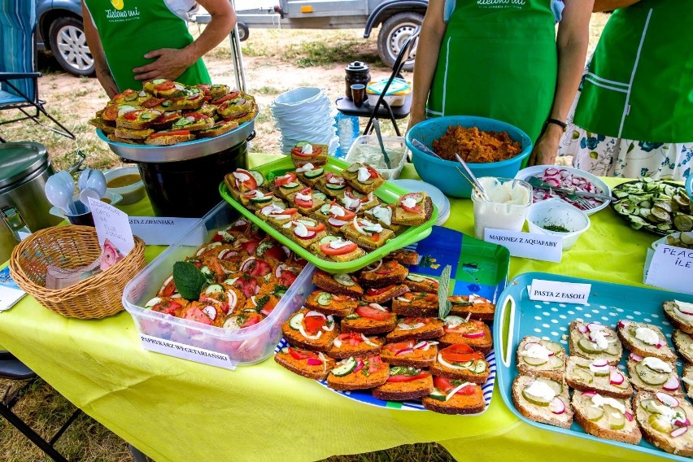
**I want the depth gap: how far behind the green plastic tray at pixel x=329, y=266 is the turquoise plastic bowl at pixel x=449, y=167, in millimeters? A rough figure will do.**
Roughly 261 mm farther from the camera.

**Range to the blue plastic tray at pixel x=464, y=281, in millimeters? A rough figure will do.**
Its depth is about 1072 mm.

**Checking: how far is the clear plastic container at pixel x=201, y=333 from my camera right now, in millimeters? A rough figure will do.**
921 mm.

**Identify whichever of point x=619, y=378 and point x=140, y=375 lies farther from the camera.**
Looks like point x=140, y=375.

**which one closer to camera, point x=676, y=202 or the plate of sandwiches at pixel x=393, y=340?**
The plate of sandwiches at pixel x=393, y=340 is closest.

